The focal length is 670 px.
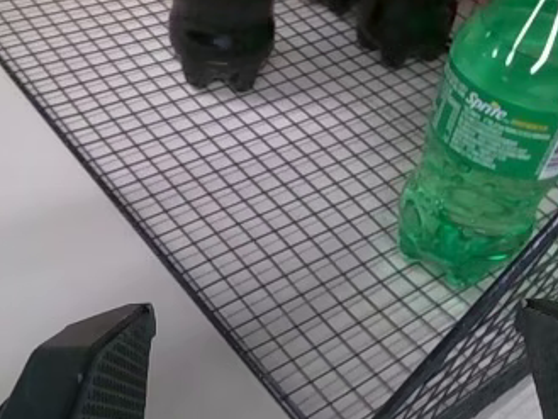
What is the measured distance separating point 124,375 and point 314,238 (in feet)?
0.801

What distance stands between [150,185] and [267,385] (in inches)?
5.07

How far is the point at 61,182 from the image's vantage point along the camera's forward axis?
1.094ft

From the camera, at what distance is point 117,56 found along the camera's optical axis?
42.1 centimetres

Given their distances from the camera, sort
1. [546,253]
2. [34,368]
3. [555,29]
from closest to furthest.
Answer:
[34,368], [546,253], [555,29]

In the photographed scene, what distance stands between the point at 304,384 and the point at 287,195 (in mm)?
116

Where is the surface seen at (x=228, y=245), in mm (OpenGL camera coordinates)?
(-23, -17, -314)

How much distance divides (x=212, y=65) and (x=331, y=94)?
0.255 ft

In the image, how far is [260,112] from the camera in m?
0.396

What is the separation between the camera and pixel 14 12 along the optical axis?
17.38 inches

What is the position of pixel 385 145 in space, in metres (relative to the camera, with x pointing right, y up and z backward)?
(0.061, 0.036, -0.389)

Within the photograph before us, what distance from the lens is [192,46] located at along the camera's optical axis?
37.5 centimetres

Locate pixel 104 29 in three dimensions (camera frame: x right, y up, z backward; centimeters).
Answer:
(-11.1, 11.3, -43.9)

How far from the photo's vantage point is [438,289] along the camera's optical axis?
12.22 inches

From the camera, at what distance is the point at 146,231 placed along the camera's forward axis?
12.46 inches

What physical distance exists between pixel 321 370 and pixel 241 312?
43 millimetres

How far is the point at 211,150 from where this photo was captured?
0.367 metres

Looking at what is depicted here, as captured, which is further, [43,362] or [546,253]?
[546,253]

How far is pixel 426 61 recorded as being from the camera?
0.453 metres

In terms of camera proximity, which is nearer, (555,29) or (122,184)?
(555,29)

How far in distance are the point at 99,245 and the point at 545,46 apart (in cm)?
20.0

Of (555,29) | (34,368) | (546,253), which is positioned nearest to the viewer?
(34,368)

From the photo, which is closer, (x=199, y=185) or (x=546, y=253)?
(x=546, y=253)
